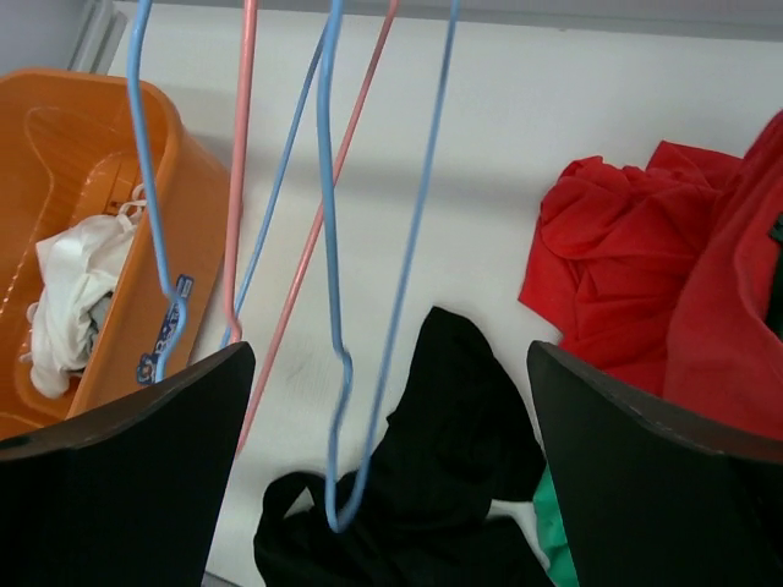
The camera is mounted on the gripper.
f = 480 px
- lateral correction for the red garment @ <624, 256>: Right.
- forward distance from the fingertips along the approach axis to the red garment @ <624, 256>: 23.2 centimeters.
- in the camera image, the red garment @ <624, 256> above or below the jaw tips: Above.
